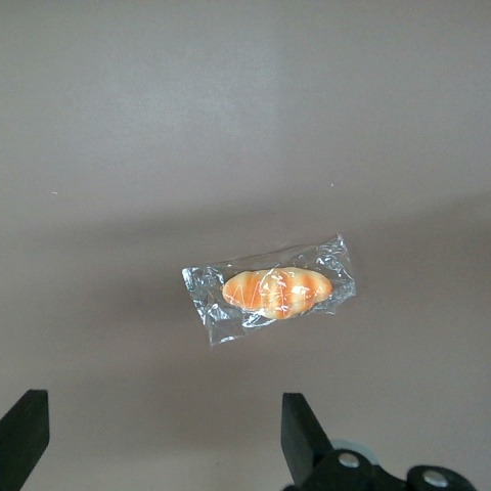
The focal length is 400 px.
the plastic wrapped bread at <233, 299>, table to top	1.5 inches
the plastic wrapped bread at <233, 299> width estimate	3.3 inches
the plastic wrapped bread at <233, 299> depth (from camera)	19.1 inches
